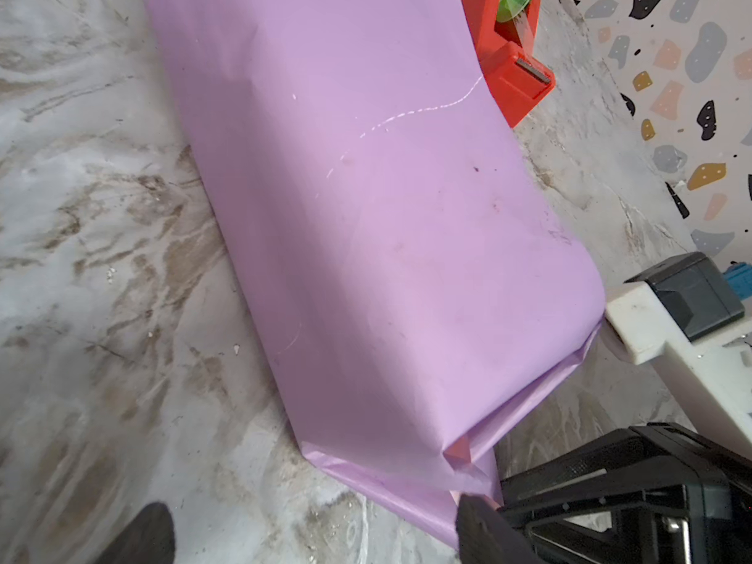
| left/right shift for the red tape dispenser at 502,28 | 5.4 inches to the right |
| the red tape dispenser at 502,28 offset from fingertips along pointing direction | 11.1 inches |
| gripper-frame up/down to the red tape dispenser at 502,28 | 4.5 inches up |
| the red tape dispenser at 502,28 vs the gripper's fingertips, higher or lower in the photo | higher |
